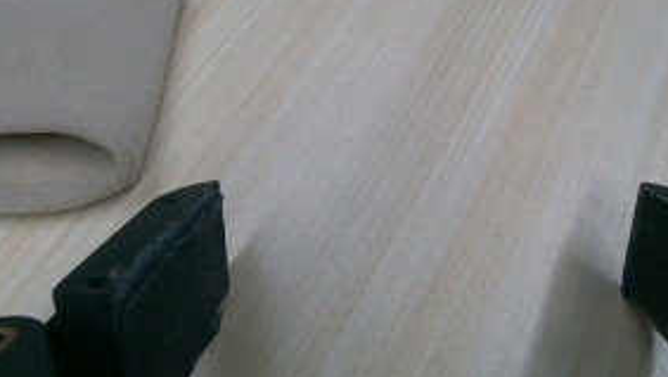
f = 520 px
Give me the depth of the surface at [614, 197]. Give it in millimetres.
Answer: 108
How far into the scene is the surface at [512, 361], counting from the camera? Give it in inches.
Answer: 3.7
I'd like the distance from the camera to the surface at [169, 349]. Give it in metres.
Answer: 0.073
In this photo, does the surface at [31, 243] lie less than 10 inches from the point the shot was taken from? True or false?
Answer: True
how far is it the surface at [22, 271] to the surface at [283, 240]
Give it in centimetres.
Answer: 5.3
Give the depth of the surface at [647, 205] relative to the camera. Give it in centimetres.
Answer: 7.6
